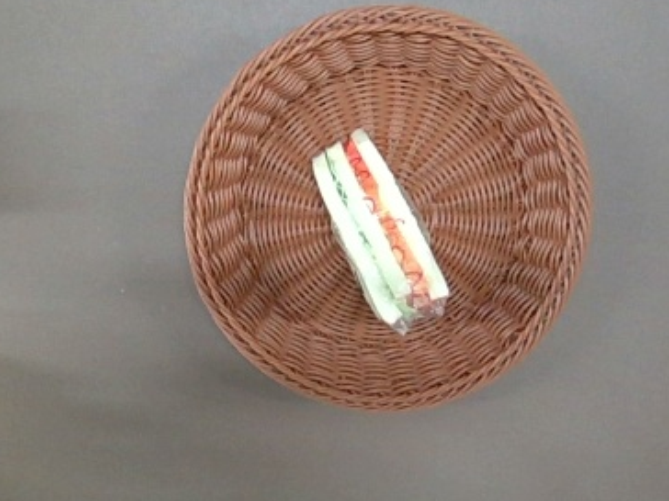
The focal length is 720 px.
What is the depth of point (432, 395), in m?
0.548
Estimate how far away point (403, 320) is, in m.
0.454
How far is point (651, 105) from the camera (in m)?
0.542
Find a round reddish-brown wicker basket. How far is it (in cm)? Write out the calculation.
Location: (263, 303)
Endpoints: (184, 208), (590, 208)
Apparent span = 590 - 184 = 406 px
Actual span ≈ 29.0 cm
Distance = focal length * actual span / apparent span = 720 * 29.0 / 406 = 51.4 cm
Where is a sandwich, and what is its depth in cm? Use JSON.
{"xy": [379, 230], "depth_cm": 47.9}
